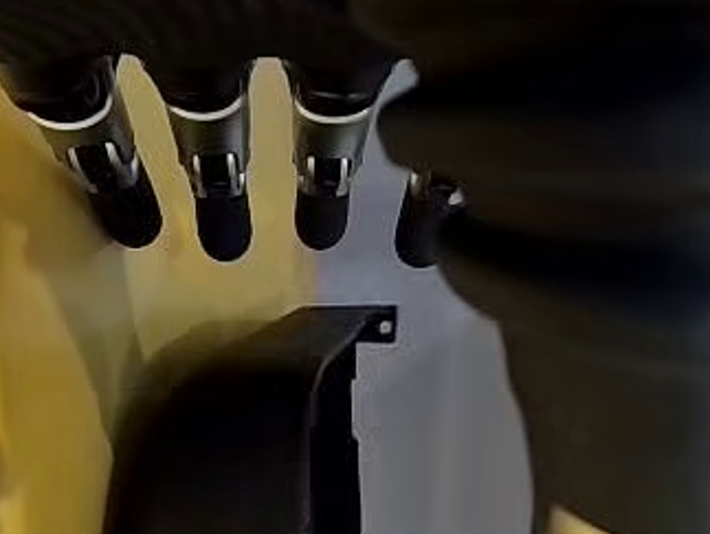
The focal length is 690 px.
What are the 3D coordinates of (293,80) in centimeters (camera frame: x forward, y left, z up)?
(13.7, 1.2, 3.4)

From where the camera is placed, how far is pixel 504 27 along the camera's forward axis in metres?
0.056

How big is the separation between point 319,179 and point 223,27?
7.7cm

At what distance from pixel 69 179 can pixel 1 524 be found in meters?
0.072

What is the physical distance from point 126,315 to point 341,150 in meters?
0.067

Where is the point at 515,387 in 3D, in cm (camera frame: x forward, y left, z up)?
(6.9, -1.5, -1.2)

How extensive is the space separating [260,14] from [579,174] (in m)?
0.050

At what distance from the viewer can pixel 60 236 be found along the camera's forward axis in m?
0.140

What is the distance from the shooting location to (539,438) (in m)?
0.068

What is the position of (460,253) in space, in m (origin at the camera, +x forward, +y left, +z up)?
(0.067, -0.009, 0.001)

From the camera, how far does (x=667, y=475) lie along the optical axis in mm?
59

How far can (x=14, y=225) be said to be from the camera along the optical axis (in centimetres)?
12.4

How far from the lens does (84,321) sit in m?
0.148

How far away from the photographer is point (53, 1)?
0.276 ft

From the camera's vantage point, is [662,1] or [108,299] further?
[108,299]

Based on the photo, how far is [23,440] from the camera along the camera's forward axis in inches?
4.82

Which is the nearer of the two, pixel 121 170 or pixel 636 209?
pixel 636 209

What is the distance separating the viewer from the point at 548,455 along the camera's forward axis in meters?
0.067

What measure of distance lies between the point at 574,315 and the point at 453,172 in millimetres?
16
